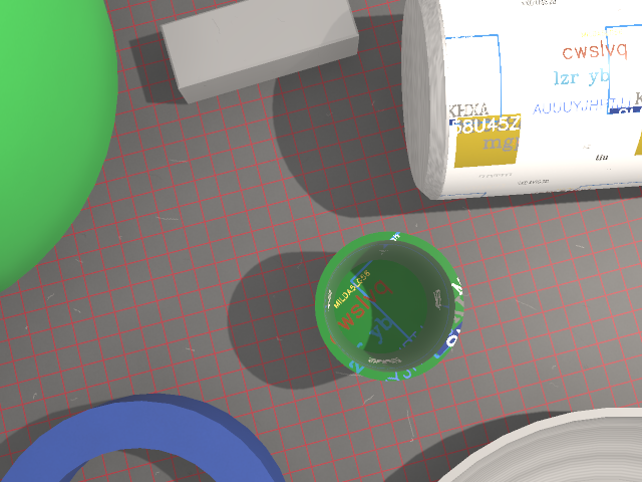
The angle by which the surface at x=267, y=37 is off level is 0 deg.
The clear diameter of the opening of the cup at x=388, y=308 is 4 cm.
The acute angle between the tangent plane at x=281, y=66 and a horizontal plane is 90 deg.
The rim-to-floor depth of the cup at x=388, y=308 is 4 cm.
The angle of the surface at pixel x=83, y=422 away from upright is 90 deg.
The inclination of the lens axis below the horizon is 84 deg.
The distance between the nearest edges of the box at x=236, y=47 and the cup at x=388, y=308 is 7 cm.
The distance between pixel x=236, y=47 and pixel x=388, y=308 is 11 cm.
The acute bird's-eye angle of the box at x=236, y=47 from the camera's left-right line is 17 deg.
